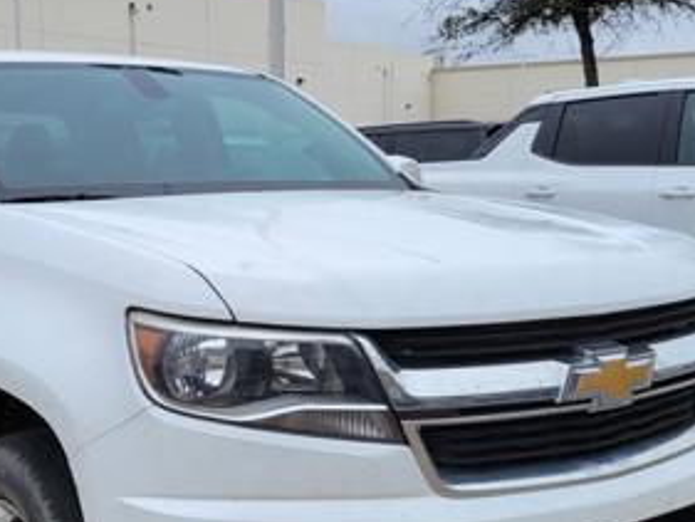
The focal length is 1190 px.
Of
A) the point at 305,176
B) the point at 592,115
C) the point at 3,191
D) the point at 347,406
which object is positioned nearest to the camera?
the point at 347,406

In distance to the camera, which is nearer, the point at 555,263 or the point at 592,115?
the point at 555,263

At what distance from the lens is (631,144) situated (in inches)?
328

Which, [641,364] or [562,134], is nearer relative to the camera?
[641,364]

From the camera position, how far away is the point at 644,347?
8.98 ft

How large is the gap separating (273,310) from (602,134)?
6574 mm

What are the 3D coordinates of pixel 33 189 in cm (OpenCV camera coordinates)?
(-85, -19, 317)

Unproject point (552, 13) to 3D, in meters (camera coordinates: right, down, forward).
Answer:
(3.40, -4.09, 20.52)

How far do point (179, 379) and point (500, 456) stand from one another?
2.24 feet

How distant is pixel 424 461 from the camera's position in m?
2.32

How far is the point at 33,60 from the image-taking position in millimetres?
3900

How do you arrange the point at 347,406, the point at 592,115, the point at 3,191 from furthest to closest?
1. the point at 592,115
2. the point at 3,191
3. the point at 347,406

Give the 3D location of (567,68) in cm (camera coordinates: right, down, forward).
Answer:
(939, -821, 5267)

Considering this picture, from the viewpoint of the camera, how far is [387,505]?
7.45 feet

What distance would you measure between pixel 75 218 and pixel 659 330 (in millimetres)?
1408

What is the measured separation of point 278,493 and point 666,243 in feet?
4.54

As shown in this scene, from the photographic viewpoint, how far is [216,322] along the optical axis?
7.57 feet

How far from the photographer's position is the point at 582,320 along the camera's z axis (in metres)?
2.61

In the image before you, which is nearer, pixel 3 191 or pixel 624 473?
pixel 624 473

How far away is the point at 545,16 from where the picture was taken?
67.6 ft

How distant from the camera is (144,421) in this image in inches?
90.5

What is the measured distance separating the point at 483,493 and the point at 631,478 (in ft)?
1.43

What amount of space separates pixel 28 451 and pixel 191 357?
2.03ft
